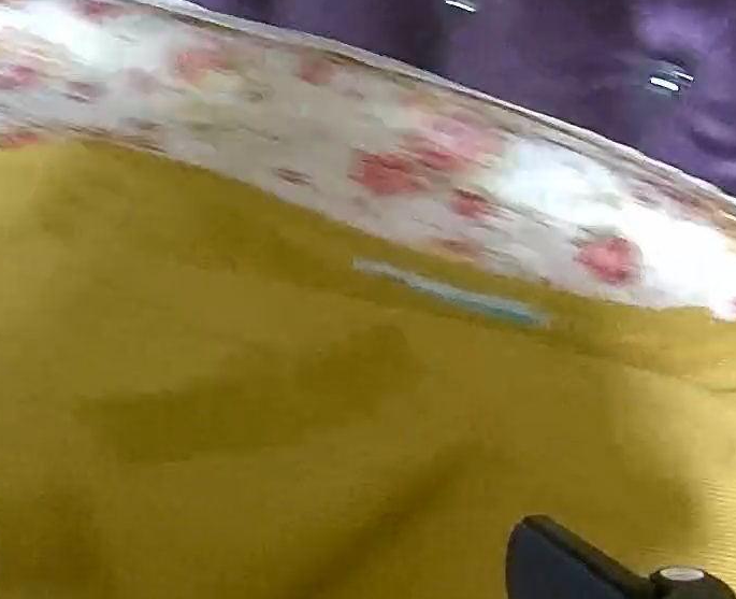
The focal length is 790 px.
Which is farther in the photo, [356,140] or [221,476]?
[356,140]

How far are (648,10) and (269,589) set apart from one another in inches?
10.56

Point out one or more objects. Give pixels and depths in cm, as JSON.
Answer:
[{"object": "pale label", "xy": [449, 295], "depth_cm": 24.0}]

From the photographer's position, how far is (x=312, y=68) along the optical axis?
0.322 m

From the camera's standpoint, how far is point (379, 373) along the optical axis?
0.684ft

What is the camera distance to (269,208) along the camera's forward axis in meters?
0.260

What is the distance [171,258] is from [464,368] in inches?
3.61

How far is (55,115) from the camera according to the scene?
309 millimetres

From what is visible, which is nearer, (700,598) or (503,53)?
(700,598)

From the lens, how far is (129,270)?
0.736 ft

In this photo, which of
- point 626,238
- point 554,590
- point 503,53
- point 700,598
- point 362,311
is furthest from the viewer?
point 503,53

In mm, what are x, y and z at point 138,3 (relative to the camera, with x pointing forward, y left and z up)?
(357, 107, 144)

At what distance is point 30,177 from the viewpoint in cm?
26.0

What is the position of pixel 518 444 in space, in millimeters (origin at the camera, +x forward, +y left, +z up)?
(200, -39, -36)

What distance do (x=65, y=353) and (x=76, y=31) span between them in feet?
0.681

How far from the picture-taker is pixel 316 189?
0.910 ft

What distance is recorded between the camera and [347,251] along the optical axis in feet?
0.816

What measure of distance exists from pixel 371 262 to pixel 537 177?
83mm
